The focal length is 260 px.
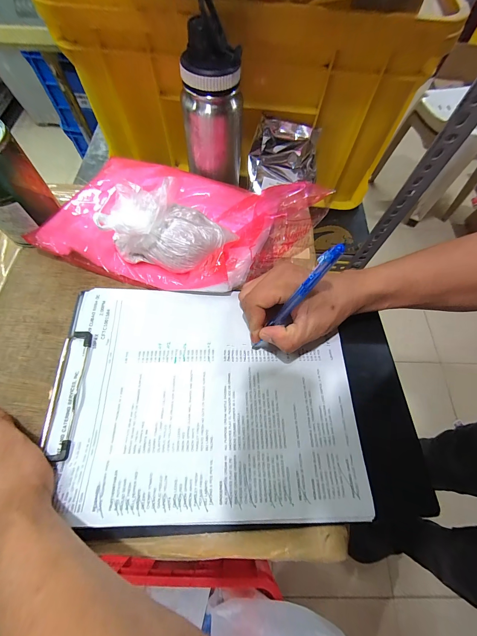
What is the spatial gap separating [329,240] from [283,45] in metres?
0.288

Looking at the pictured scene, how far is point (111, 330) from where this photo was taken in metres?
0.280

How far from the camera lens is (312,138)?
1.320ft

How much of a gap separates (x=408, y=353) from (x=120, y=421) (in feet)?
4.280

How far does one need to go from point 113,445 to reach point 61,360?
101 mm

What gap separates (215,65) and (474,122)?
28.9 cm

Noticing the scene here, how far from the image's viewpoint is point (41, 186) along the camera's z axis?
29.8cm

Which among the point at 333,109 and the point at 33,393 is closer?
the point at 33,393

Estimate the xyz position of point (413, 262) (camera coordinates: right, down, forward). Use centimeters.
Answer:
(18.2, -5.8, 27.5)

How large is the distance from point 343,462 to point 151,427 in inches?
6.91

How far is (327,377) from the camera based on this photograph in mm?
271

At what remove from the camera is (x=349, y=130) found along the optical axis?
0.416m

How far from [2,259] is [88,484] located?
0.284 meters

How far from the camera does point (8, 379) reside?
26.2cm

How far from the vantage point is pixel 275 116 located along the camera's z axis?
1.296 feet

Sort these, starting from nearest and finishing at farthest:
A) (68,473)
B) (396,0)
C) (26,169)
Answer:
(68,473) < (26,169) < (396,0)

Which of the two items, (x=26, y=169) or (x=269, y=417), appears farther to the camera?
(x=26, y=169)

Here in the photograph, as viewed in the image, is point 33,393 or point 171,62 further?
point 171,62

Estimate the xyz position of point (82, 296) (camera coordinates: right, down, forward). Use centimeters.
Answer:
(-17.7, -2.4, 30.0)

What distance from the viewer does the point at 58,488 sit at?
216mm

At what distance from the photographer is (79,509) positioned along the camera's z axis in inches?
8.19

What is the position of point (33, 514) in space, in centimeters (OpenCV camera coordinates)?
(-13.6, 13.0, 17.6)

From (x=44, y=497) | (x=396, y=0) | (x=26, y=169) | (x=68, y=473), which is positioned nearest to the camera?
(x=44, y=497)
